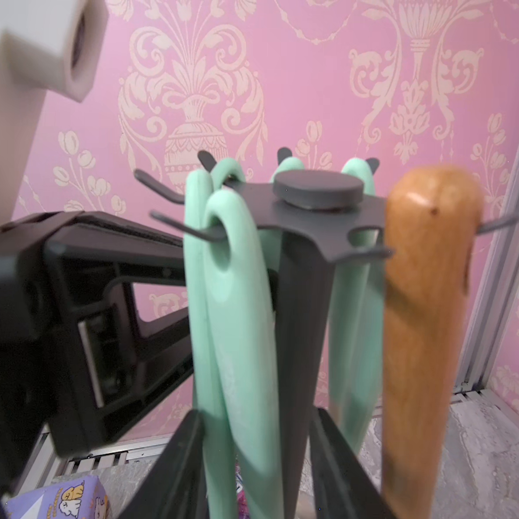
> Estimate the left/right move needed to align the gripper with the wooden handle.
Right by 1.5 inches
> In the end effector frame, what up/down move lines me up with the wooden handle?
Up by 2.7 inches
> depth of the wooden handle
2.5 inches
